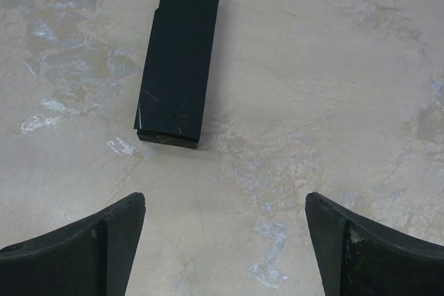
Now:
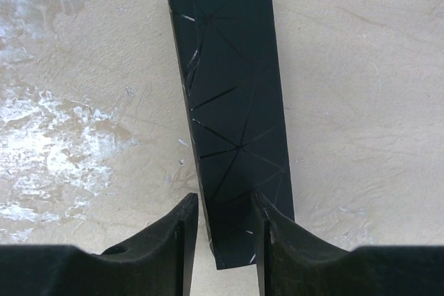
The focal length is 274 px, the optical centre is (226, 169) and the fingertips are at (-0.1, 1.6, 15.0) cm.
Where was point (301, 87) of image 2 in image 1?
[250, 49]
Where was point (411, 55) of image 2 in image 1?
[329, 37]
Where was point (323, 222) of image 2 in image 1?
[273, 143]
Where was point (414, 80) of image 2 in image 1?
[334, 52]
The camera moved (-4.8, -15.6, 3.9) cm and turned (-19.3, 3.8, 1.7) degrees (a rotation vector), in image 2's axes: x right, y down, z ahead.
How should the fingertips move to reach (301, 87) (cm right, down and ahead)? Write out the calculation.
Match in image 1: (250, 49)
Lens distortion: small
Corrected for the turn = (250, 49) rotated by (19.3, -3.8, -1.7) degrees = (229, -86)
Parallax in y = -86 - 87 = -173 px
Pixels from centre = -86 - 169 = -255 px
Depth = (focal length × move down - pixels from centre × move ahead) / parallax = (274 × (-15.6) - (-255) × 3.9) / (-173) = (-4274.4 - (-994.5)) / (-173) = -3279.9 / (-173) = 19.0 cm
Right of the camera = (x - centre x) × depth / focal length = (301 - 226) × 19.0 / 274 = 5.2 cm
Down from the camera = (y - centre y) × depth / focal length = (87 - 169) × 19.0 / 274 = -5.7 cm
From the fingertips = (right, down, depth) - fingertips = (5.2, -5.7, 19.0) - (-0.1, 1.6, 15.0) = (5.3, -7.3, 4.0) cm
Between the fingers? no
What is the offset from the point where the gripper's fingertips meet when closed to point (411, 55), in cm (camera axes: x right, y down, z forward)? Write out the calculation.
Match in image 1: (329, 37)
Lens distortion: small
Corrected for the turn = (329, 37) rotated by (19.3, -3.8, -1.7) degrees = (327, -103)
Parallax in y = -103 - 55 = -158 px
Pixels from centre = -103 - 169 = -272 px
Depth = (focal length × move down - pixels from centre × move ahead) / parallax = (274 × (-15.6) - (-272) × 3.9) / (-158) = (-4274.4 - (-1060.8)) / (-158) = -3213.6 / (-158) = 20.3 cm
Right of the camera ≈ 13.9 cm
Down from the camera ≈ -8.6 cm
From the fingertips = (right, down, depth) - fingertips = (13.9, -8.6, 20.3) - (-0.1, 1.6, 15.0) = (14.0, -10.2, 5.3) cm
Between the fingers? no
